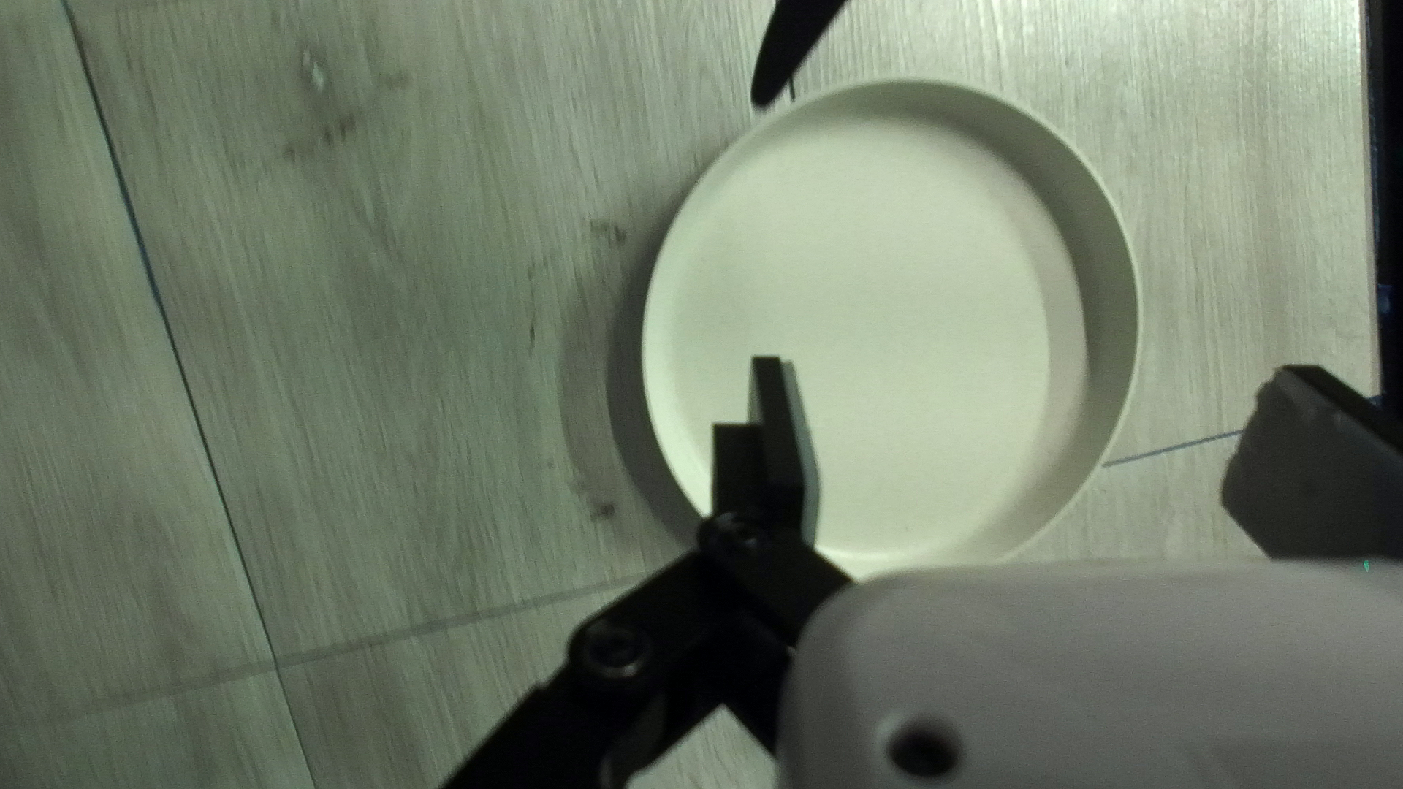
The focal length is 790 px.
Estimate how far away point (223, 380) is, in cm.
37.9
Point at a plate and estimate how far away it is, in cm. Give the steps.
Pixel: (894, 250)
Edges: (669, 230), (1120, 417)
Size in pixels = √((1120 - 669)² + (417 - 230)²) = 488 px
Real size ≈ 25.3 cm
Distance from the camera = focal length · real size / size in pixels = 790 · 25.3 / 488 = 41.0 cm
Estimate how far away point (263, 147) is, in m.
0.36
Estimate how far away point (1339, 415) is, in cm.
12.7
